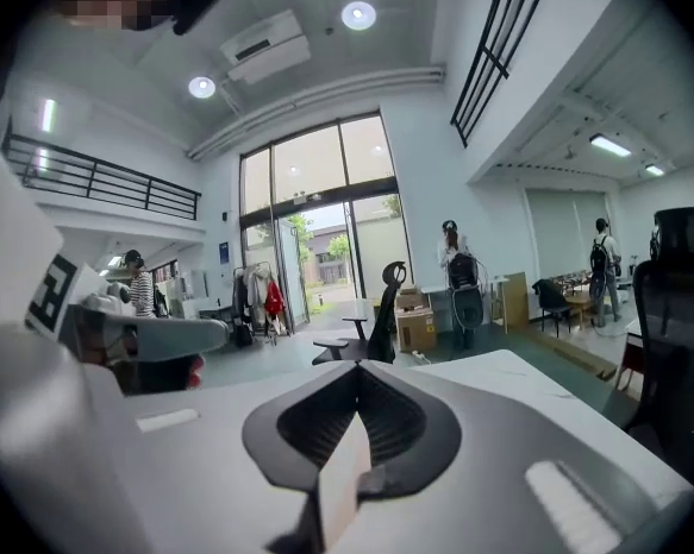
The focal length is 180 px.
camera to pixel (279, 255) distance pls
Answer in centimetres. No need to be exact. Seen from the camera, pixel (279, 255) lies at a depth of 328 centimetres.
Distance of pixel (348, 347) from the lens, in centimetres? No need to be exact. Pixel (348, 347) has a depth from the camera of 138 centimetres.
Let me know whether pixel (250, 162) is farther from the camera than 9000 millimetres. No.
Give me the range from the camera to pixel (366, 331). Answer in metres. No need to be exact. Measured from the camera, pixel (366, 331) is 2.97 metres away.
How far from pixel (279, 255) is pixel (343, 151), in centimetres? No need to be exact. Pixel (343, 151) and pixel (279, 255) are 234 centimetres apart.
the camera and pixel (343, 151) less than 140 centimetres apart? No.
